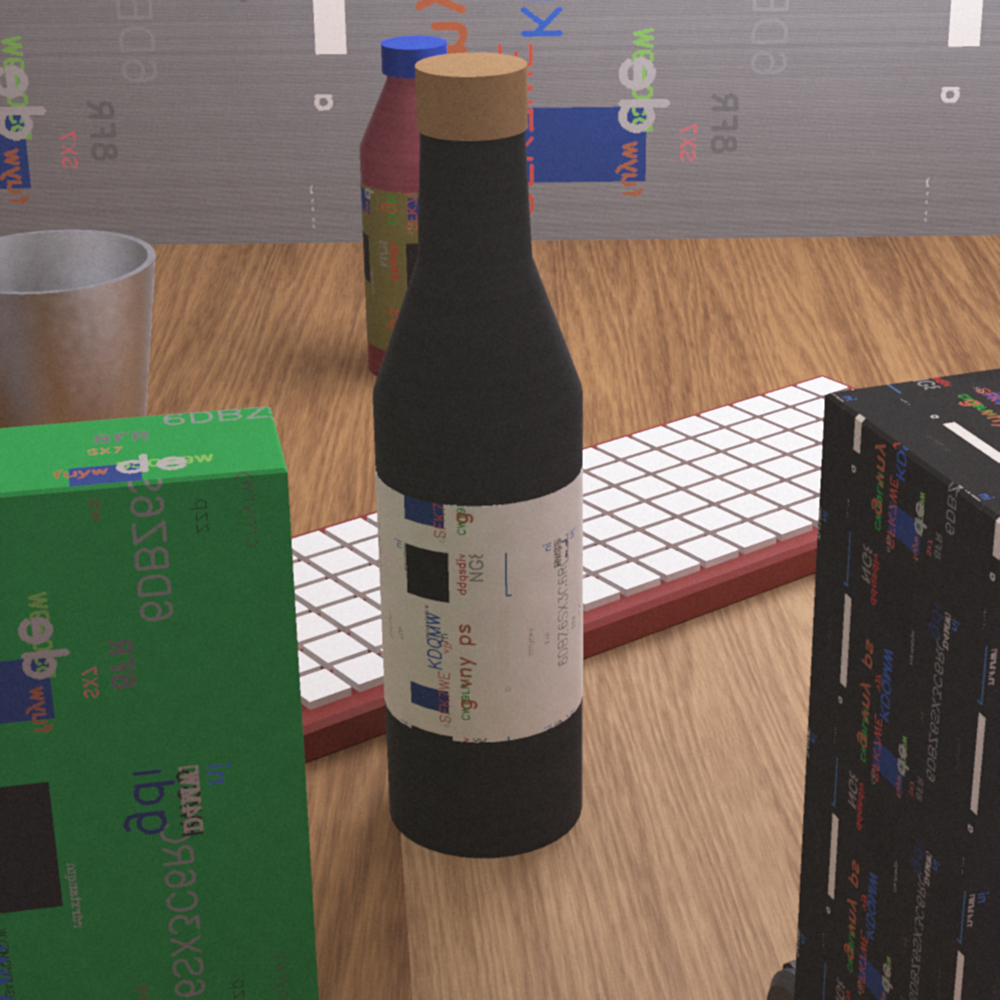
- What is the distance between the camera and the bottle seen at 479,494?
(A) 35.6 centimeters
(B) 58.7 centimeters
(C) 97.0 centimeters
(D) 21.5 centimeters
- (B) 58.7 centimeters
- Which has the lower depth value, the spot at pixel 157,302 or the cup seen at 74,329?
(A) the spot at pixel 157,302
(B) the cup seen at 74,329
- (B) the cup seen at 74,329
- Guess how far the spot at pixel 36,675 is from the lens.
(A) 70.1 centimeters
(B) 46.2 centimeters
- (B) 46.2 centimeters
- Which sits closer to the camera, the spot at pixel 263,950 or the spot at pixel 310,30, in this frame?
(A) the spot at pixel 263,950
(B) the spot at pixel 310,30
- (A) the spot at pixel 263,950
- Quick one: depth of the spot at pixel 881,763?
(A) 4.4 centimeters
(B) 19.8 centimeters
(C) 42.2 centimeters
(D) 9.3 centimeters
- (C) 42.2 centimeters
